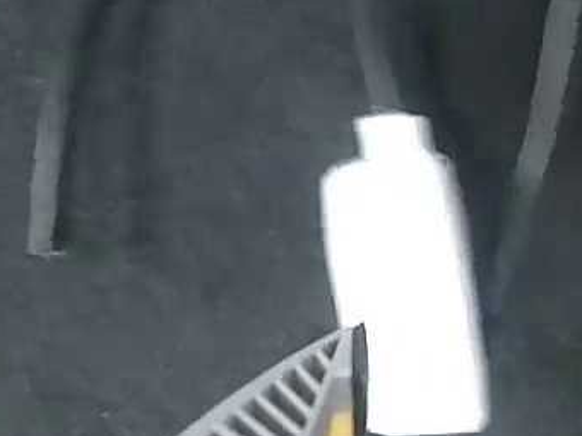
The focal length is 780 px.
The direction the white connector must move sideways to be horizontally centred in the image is left.
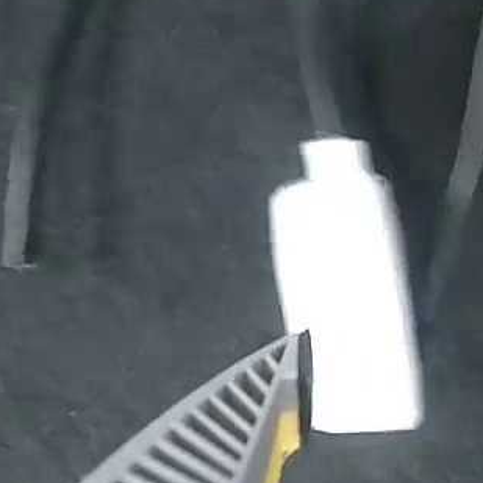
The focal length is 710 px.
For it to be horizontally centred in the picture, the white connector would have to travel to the left.
